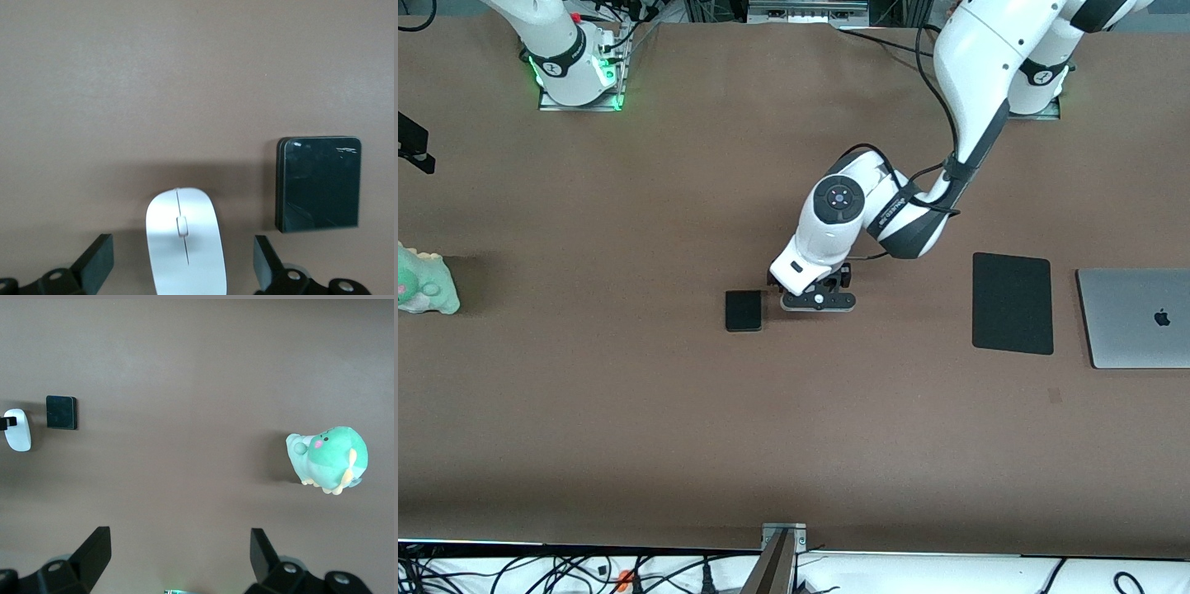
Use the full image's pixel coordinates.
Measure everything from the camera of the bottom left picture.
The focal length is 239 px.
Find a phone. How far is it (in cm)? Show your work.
Position in the image: (61, 413)
Endpoints: (61, 396), (61, 428)
Size in pixels = 428 − 396 = 32 px
Physical size ≈ 8.4 cm
Distance from the camera = focal length × physical size / size in pixels = 239 × 8.4 / 32 = 62.7 cm
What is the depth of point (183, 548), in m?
0.673
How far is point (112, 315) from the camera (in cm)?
57.6
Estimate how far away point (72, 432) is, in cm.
63.1
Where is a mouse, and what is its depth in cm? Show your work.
Position in the image: (17, 429)
Endpoints: (15, 409), (18, 450)
Size in pixels = √((18 − 15)² + (450 − 409)²) = 41 px
Physical size ≈ 11.0 cm
Distance from the camera = focal length × physical size / size in pixels = 239 × 11.0 / 41 = 64.1 cm
